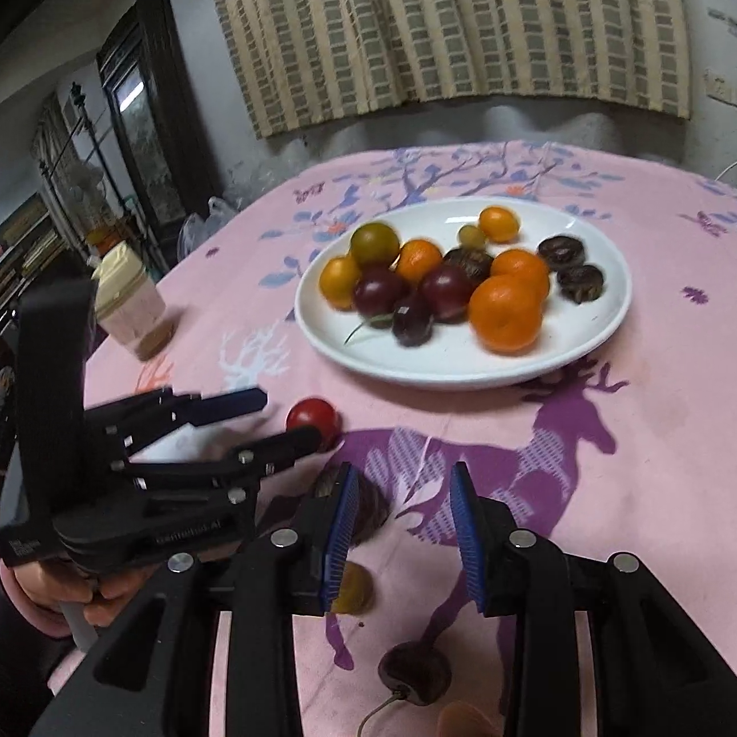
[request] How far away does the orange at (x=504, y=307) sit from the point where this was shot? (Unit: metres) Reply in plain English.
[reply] The orange at (x=504, y=307) appears at a camera distance of 0.188m.
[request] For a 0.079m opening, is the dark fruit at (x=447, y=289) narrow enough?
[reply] yes
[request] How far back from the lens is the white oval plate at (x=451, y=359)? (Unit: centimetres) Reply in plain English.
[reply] Looking through the camera, the white oval plate at (x=451, y=359) is about 22.0cm away.
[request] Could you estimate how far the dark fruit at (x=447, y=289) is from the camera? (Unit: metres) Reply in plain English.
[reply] The z-distance from the camera to the dark fruit at (x=447, y=289) is 0.221m.
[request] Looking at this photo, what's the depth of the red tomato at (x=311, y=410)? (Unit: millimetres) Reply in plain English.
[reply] The red tomato at (x=311, y=410) has a depth from the camera of 197mm.
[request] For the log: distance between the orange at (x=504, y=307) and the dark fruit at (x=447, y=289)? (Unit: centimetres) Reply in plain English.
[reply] The 3D distance between the orange at (x=504, y=307) and the dark fruit at (x=447, y=289) comes to 4.7cm.
